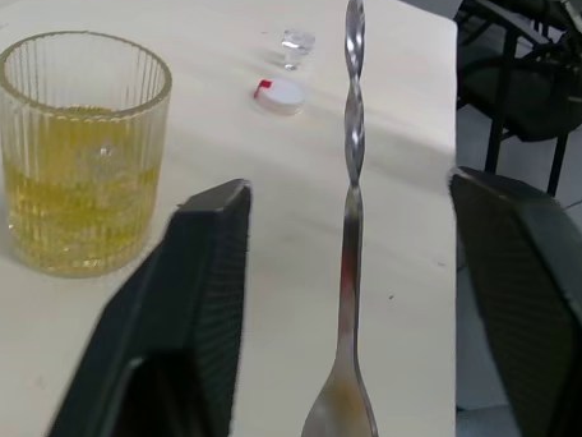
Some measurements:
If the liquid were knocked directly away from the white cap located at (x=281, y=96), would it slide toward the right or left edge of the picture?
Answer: Left
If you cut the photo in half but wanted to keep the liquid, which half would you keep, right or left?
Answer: Left
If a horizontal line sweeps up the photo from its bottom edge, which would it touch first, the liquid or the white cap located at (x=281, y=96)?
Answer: The liquid
